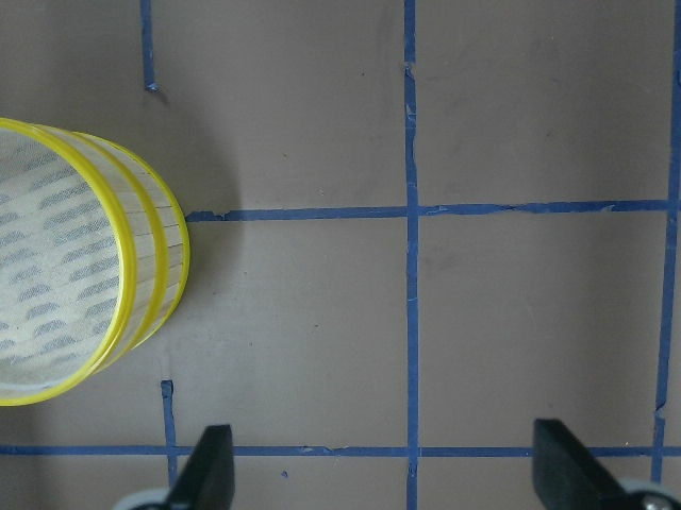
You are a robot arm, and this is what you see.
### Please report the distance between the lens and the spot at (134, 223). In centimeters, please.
Maybe 38.5cm.

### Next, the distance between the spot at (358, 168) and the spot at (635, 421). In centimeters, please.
Approximately 36.3cm.

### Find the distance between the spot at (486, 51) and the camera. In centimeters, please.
I'd estimate 44.3cm.

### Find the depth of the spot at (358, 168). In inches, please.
About 18.2in.

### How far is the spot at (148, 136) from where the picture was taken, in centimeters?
47.2cm from the camera.

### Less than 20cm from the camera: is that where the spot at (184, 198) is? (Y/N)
N.

